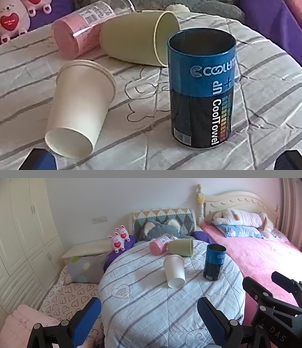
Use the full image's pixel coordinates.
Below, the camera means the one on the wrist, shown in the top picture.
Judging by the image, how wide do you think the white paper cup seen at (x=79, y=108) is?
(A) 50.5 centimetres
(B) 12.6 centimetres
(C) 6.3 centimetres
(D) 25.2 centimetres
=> (C) 6.3 centimetres
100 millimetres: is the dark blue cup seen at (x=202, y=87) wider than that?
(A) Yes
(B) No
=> (B) No
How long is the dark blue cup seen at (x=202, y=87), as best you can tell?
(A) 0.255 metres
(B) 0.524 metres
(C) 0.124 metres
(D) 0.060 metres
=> (C) 0.124 metres
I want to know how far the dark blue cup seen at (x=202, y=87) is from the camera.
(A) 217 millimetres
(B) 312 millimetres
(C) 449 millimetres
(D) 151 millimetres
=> (B) 312 millimetres
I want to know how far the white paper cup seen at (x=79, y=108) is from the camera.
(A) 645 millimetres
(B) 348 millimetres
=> (B) 348 millimetres
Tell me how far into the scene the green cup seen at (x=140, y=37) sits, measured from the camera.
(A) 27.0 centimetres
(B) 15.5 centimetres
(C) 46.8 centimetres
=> (C) 46.8 centimetres
